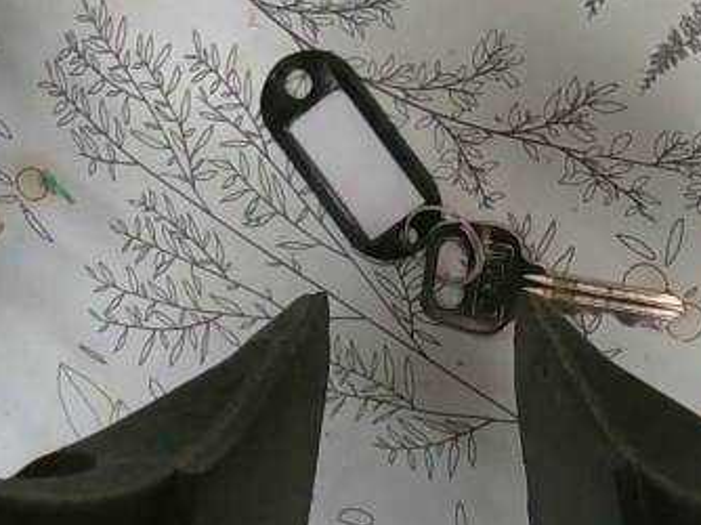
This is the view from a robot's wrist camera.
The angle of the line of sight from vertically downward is 22 degrees.
